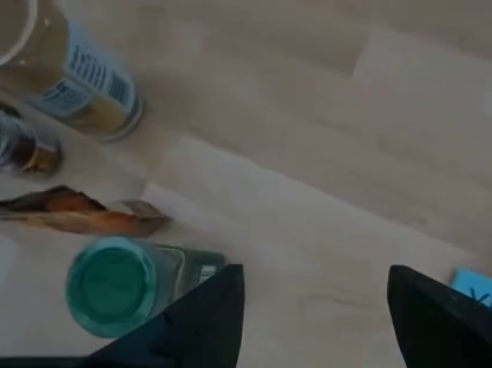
Question: Choose left or right: where is the green jar near (x=118, y=283) relative to the gripper in the picture?
(A) left
(B) right
Answer: A

Question: The gripper should line up with the green jar near (x=118, y=283). Does that mean moving down or up in the image?
(A) up
(B) down
Answer: B

